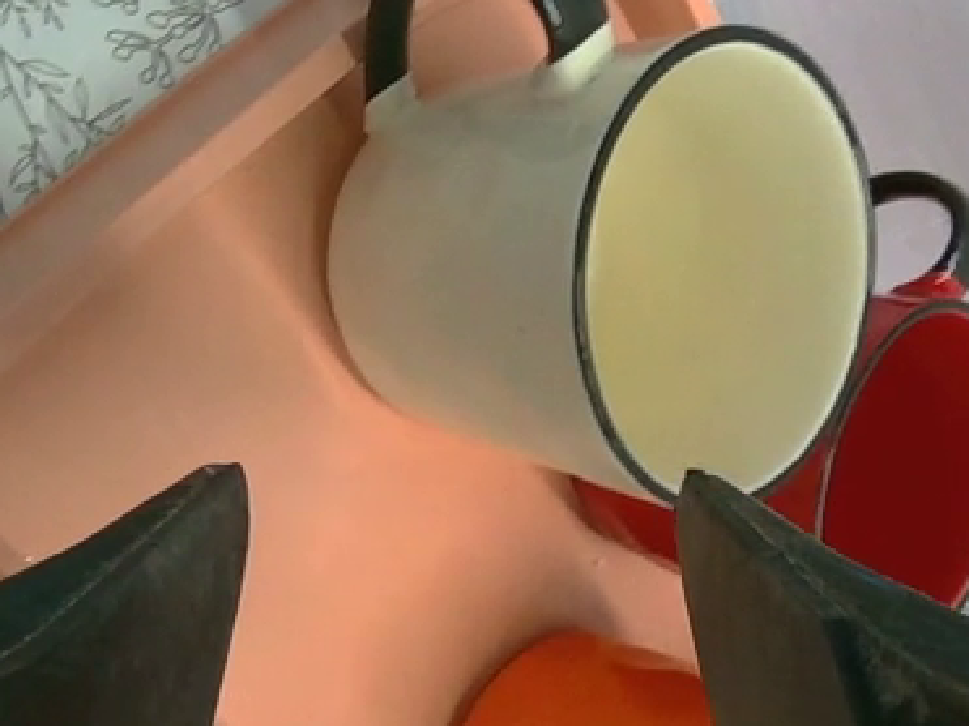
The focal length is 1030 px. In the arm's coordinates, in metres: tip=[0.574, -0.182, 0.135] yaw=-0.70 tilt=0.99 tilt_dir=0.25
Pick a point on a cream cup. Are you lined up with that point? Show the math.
Cream cup: at (505, 301)
Going straight down, the gripper lands at: (179, 415)
Error right in the picture ≈ 0.027 m
Error up in the picture ≈ 0.027 m
Picture right, in the arm's axes = (cos(yaw), sin(yaw)) = (cos(-0.70), sin(-0.70)) = (0.765, -0.644)
Picture up, in the arm's axes = (-sin(yaw), cos(yaw)) = (0.644, 0.765)
Move = error right × picture right + error up × picture up = 0.027 × (0.765, -0.644) + 0.027 × (0.644, 0.765) = (0.038, 0.003) m
Target = tip + move = (0.574, -0.182) + (0.038, 0.003) = (0.612, -0.179) m
Length of the move = √(0.038² + 0.003²) = 0.038 m
Lined up (within 0.02 m)? 0.038 ≥ 0.02, so no
